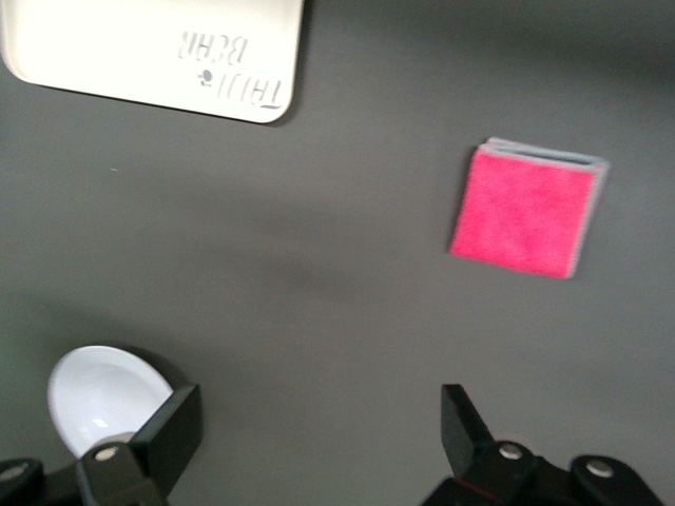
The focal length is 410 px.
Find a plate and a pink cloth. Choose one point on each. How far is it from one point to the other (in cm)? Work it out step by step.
Plate: at (103, 394), depth ≈ 60.0 cm
Pink cloth: at (531, 195), depth ≈ 39.7 cm
Offset in the image plane ≈ 60.0 cm
Depth offset = 60.0 - 39.7 = 20.3 cm
Total distance = sqrt(offset in the image plane^2 + depth offset^2) = sqrt(60.0^2 + 20.3^2) = 63.3 cm
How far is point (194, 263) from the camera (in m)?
0.523
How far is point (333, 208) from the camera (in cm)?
46.2
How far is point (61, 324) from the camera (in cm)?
60.4
